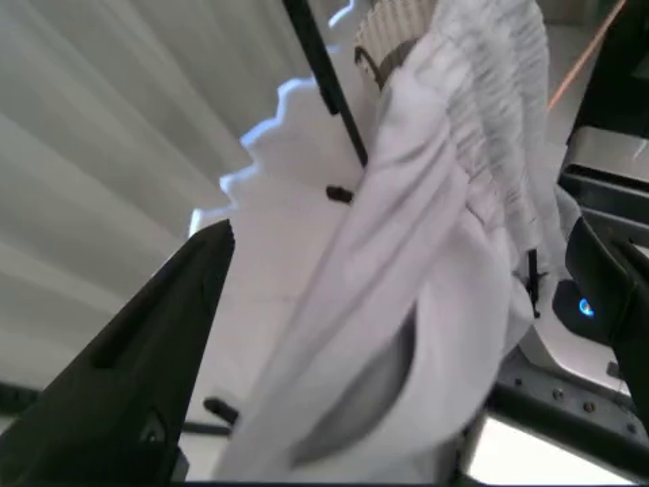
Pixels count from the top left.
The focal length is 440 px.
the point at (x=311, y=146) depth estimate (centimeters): 154.9
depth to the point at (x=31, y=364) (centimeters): 121.3
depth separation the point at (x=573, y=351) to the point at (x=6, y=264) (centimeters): 71.4
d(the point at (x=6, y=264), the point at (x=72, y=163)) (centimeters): 27.5
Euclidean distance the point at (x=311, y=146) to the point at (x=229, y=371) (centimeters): 78.8
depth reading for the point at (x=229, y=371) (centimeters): 126.3
